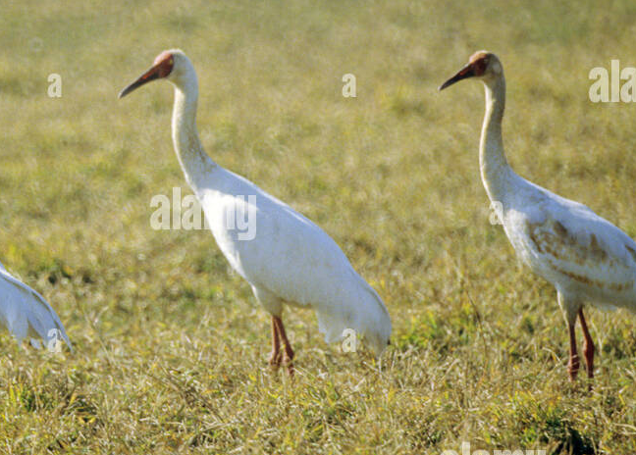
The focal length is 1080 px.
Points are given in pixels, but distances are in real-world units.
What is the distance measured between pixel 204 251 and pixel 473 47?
641 centimetres

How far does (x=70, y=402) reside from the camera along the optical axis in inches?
195

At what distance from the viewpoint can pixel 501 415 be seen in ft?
15.5

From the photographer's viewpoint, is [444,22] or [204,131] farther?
[444,22]

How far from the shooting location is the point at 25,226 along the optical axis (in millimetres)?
7858

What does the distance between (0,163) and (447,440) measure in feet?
20.1

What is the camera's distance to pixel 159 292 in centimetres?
662

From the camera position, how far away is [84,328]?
6.05 metres

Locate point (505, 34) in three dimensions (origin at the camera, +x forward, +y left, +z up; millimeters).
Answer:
(13185, -2199, 2274)

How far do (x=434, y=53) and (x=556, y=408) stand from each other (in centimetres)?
818

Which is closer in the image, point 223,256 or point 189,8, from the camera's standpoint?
point 223,256

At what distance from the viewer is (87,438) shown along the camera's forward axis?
4.66m

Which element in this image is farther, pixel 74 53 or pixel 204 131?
pixel 74 53

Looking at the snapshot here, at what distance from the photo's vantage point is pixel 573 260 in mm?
5392

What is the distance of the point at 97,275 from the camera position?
6.85 metres

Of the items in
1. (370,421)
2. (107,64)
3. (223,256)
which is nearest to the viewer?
(370,421)

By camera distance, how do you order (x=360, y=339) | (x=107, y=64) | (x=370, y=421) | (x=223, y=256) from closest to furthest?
(x=370, y=421), (x=360, y=339), (x=223, y=256), (x=107, y=64)

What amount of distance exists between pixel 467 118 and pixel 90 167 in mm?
3626

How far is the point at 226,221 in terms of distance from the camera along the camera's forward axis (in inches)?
219

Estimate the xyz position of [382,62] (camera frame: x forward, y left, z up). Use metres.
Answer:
(12.31, -0.71, 1.85)

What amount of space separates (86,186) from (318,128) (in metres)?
2.49

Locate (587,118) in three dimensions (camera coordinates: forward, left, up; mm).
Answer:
(10111, -2408, 981)

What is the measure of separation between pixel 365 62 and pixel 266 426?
8249 mm
